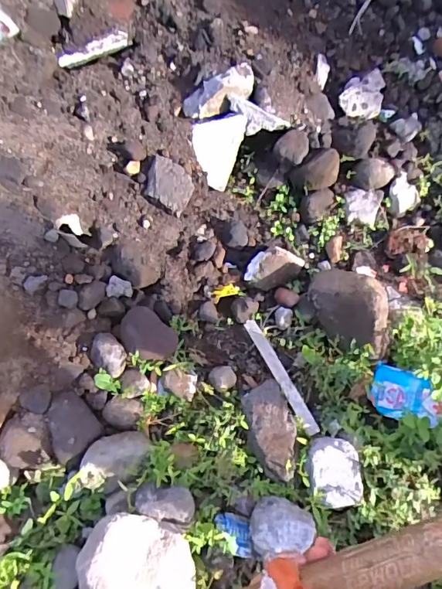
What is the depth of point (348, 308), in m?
0.914
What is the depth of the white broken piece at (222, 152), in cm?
112.0
